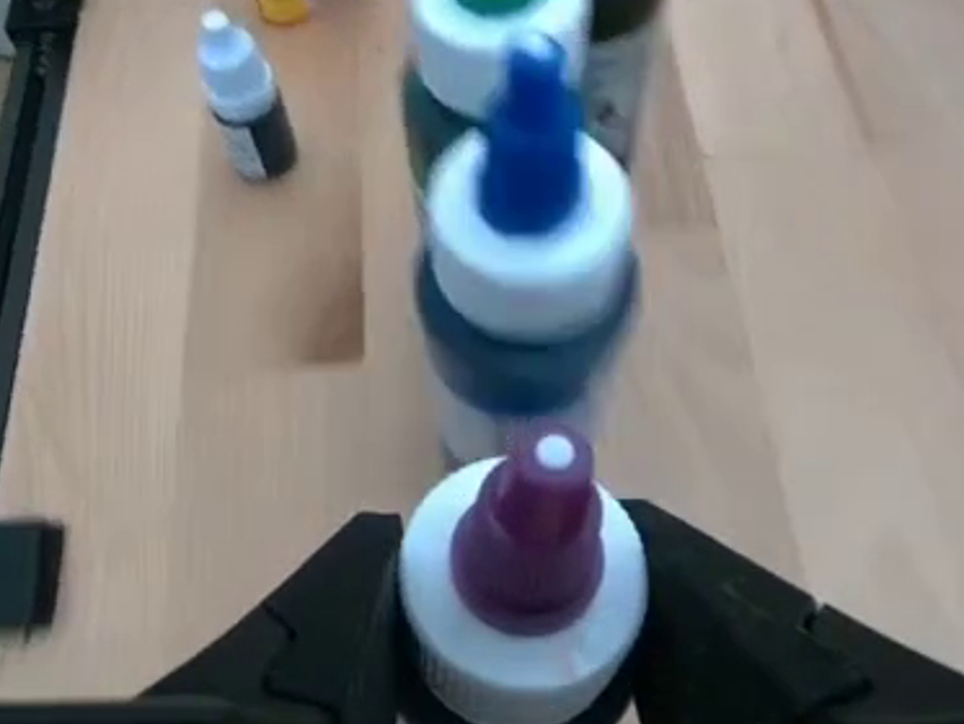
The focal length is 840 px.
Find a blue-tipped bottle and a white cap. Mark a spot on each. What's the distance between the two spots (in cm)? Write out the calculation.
Blue-tipped bottle: at (523, 280), depth ≈ 11.5 cm
White cap: at (461, 40), depth ≈ 12.7 cm
Difference across the image ≈ 3.9 cm
Depth difference = 12.7 - 11.5 = 1.2 cm
Total distance = √(difference across the image² + depth difference²) = √(3.9² + 1.2²) = 4.1 cm
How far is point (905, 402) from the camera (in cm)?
19.8
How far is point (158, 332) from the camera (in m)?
0.22
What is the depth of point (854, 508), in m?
0.19
